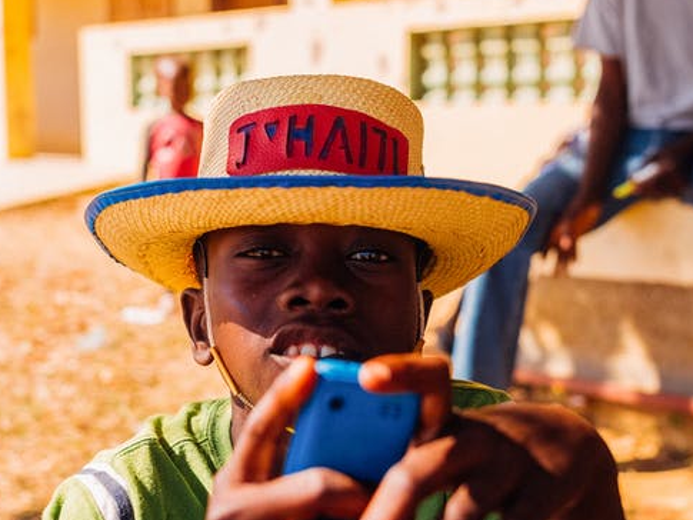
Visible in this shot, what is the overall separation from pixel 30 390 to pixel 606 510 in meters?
4.09

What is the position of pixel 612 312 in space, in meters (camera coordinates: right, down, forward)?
(1.03, 0.20, 4.37)

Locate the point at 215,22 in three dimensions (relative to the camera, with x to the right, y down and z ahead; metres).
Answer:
(-1.03, -1.85, 8.72)

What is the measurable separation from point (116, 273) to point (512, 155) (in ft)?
8.71

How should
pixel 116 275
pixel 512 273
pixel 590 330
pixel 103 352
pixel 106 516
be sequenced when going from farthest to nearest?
pixel 116 275, pixel 103 352, pixel 590 330, pixel 512 273, pixel 106 516

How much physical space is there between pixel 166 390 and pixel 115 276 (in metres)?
2.52

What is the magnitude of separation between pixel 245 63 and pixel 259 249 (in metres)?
7.41

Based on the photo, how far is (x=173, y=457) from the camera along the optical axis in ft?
4.99

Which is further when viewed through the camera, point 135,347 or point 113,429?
point 135,347

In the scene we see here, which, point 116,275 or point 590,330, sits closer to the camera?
point 590,330

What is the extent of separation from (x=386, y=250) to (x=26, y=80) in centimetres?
1152

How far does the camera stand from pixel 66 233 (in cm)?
840

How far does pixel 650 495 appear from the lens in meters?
3.80

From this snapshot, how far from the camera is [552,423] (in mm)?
1101

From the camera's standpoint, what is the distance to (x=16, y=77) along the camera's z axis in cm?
1210

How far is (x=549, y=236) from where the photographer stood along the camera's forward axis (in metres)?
3.88

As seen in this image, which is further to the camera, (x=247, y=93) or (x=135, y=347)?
(x=135, y=347)

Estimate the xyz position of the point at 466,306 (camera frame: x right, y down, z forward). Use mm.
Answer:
(403, 158, 3774)

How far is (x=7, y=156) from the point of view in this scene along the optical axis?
40.1 ft

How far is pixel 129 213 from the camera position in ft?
4.94

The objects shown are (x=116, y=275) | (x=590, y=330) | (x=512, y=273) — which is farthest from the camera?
(x=116, y=275)

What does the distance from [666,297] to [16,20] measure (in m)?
9.55

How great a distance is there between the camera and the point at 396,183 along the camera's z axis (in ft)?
4.35
